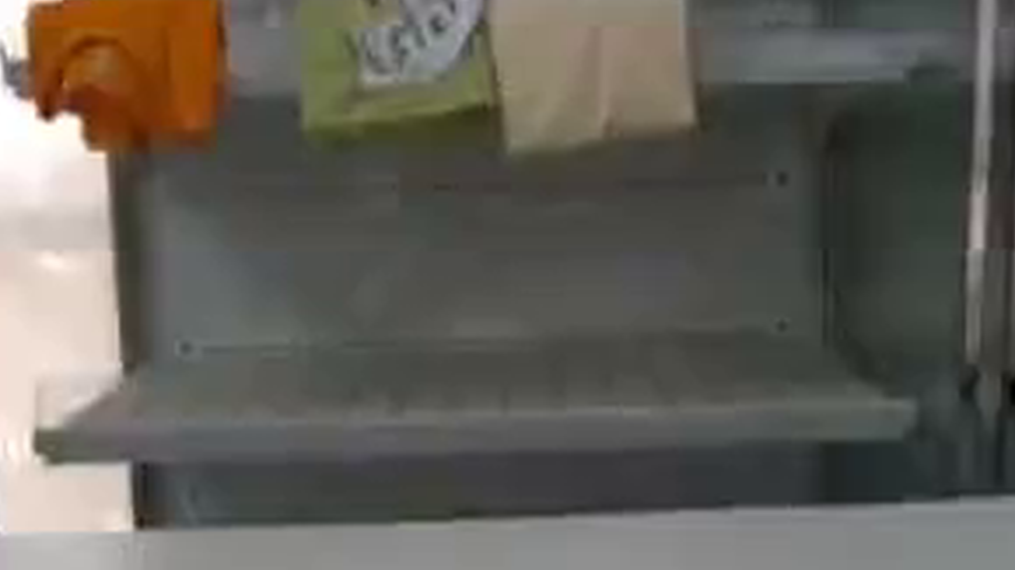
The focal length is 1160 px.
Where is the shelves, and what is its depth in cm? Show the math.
Pixel: (502, 393)
Endpoints: (38, 413), (878, 383)
Apparent size = sqrt((878 - 38)^2 + (413 - 383)^2) = 841 px
True size ≈ 91.9 cm
Distance from the camera = focal length * true size / apparent size = 1160 * 91.9 / 841 = 126.8 cm
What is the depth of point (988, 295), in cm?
107.5
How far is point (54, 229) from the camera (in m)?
1.69
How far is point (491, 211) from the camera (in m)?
1.51
